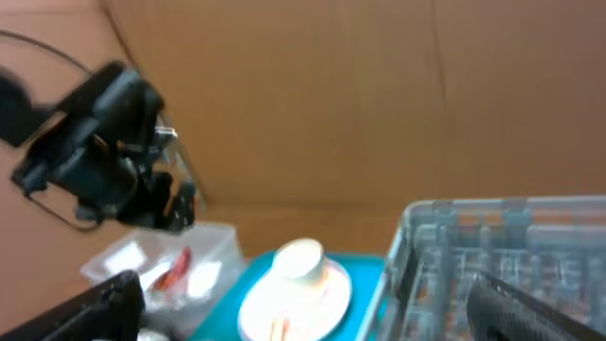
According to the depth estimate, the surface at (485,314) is 8.6 centimetres from the camera.
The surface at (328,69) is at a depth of 66.5 centimetres.
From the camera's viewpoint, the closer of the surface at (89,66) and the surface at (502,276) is the surface at (502,276).
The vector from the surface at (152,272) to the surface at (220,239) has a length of 24.9 centimetres.
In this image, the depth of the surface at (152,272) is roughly 82.2 centimetres.
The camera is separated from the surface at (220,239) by 70.5 centimetres.
